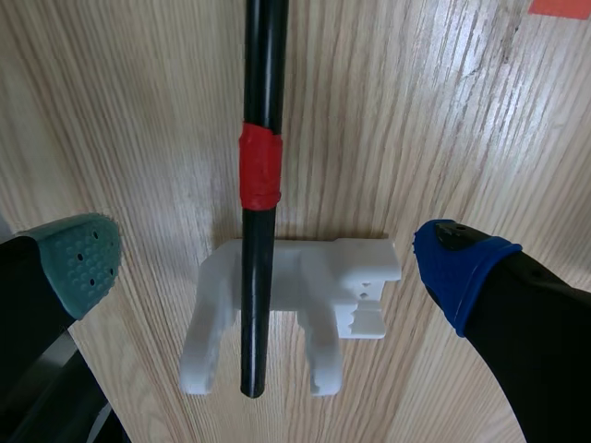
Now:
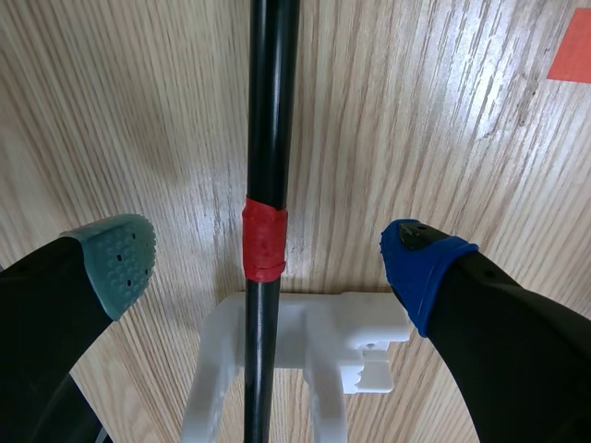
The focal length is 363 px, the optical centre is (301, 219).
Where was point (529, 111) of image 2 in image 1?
[512, 47]
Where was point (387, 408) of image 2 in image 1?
[379, 367]
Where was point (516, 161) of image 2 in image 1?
[501, 100]
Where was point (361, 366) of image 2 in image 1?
[354, 306]
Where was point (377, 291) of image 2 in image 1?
[369, 237]
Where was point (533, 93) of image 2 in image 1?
[516, 29]
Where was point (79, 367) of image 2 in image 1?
[78, 324]
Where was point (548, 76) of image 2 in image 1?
[530, 10]
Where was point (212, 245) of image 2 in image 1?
[209, 189]
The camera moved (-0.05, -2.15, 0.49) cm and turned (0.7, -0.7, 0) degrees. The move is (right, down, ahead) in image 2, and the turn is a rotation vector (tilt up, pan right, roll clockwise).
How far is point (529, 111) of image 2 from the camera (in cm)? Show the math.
Same point in image 1: (512, 47)
Lens distortion: small
Without the rotation = (512, 47) rotated by (-0.7, 0.7, 0) degrees = (517, 51)
Shift in y = 51 - 111 = -60 px
Pixels from centre = 51 - 219 = -168 px
Depth = (focal length · move down - pixels from centre · move ahead) / shift = (363 · (-2.15) - (-168) · 0.49) / (-60) = (-780.45 - (-82.32)) / (-60) = -698.13 / (-60) = 11.6 cm
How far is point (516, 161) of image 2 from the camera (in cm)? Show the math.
Same point in image 1: (501, 100)
Lens distortion: small
Without the rotation = (501, 100) rotated by (-0.7, 0.7, 0) degrees = (506, 104)
Shift in y = 104 - 161 = -57 px
Pixels from centre = 104 - 219 = -115 px
Depth = (focal length · move down - pixels from centre · move ahead) / shift = (363 · (-2.15) - (-115) · 0.49) / (-57) = (-780.45 - (-56.35)) / (-57) = -724.1 / (-57) = 12.7 cm
